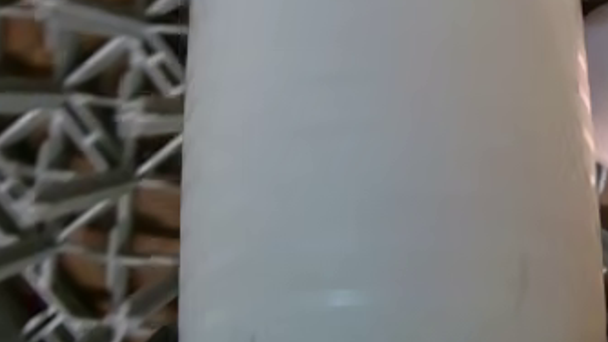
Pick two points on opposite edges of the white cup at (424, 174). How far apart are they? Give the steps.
Real size ≈ 6.2 cm
Opposite edges: (182, 174), (592, 174)
Size in the image = 592 − 182 = 410 px
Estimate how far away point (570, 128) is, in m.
0.087
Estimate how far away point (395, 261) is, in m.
0.071
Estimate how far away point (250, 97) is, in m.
0.080
